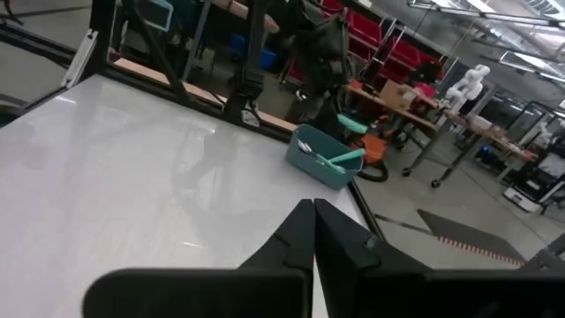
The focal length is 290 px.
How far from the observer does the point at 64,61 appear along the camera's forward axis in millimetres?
658

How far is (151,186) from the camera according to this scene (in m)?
0.463

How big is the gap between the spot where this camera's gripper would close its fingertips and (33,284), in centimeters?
33.2

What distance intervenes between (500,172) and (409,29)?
3.240 metres

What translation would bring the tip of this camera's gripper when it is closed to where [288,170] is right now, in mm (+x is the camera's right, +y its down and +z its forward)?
(0, 9, 608)

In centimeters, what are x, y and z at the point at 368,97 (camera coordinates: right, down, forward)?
(90.6, -66.6, 306.0)

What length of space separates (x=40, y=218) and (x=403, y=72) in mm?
4369

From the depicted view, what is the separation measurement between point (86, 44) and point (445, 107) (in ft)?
11.716

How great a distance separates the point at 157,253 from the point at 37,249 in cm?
12.4

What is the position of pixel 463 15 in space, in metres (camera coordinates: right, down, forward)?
(2.944, -2.373, 4.650)

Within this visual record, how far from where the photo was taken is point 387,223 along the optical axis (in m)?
2.471

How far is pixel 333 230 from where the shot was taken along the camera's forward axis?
0.254 feet

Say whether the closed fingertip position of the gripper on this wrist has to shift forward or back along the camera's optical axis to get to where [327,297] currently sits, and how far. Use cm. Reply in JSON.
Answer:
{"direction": "back", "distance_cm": 2.7}

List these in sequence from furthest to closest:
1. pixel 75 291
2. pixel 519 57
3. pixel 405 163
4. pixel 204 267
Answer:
pixel 519 57, pixel 405 163, pixel 204 267, pixel 75 291

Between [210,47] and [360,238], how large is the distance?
3.006 metres

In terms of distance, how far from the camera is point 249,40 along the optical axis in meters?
0.736

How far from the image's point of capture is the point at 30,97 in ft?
1.681

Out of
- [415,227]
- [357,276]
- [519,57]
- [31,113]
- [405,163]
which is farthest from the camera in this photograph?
[519,57]

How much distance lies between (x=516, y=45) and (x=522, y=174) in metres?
2.153

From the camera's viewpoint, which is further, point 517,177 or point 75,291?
point 517,177

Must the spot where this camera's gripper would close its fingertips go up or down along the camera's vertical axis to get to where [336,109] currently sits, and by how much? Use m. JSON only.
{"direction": "up", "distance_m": 0.134}

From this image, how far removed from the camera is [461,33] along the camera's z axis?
15.567 ft

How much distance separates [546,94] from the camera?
15.142ft

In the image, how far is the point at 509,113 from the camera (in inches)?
188.38

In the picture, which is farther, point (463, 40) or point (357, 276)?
point (463, 40)

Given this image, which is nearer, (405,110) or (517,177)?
(405,110)

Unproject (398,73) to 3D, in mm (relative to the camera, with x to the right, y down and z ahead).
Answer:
(1618, -1215, 4019)
